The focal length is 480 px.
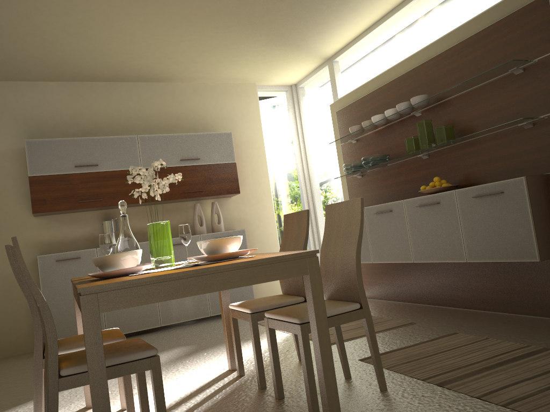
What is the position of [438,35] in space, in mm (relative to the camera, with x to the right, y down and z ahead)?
(1497, -1571, 4374)

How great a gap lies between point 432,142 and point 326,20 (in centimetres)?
176

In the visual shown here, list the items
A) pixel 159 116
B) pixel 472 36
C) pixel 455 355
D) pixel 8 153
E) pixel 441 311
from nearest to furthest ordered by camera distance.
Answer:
pixel 455 355 → pixel 472 36 → pixel 441 311 → pixel 8 153 → pixel 159 116

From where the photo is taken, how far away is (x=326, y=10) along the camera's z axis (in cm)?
467

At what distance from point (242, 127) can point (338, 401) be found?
477 cm

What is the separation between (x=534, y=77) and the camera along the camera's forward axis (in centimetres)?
340

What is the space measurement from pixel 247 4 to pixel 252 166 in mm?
2437

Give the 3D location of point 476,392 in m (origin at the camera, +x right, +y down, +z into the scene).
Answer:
(0.96, 0.89, 2.27)

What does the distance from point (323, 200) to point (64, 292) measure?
11.2 ft

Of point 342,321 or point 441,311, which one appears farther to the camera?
point 441,311

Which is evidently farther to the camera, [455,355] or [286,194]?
[286,194]

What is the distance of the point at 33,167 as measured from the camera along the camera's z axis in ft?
16.4

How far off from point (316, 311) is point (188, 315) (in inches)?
145

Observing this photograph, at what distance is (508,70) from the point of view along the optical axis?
11.4ft

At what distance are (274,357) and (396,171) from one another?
2835 mm

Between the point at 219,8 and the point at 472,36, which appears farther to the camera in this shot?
the point at 219,8

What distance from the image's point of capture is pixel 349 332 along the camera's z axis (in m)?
3.93

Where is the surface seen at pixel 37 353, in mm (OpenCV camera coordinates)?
(-1158, 718, 2321)

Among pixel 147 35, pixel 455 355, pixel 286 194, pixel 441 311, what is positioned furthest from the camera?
pixel 286 194

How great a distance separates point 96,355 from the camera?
1.71 m

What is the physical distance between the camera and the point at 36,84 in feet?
17.8

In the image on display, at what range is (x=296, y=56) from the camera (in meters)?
5.77

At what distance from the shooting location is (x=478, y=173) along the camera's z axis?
3926mm
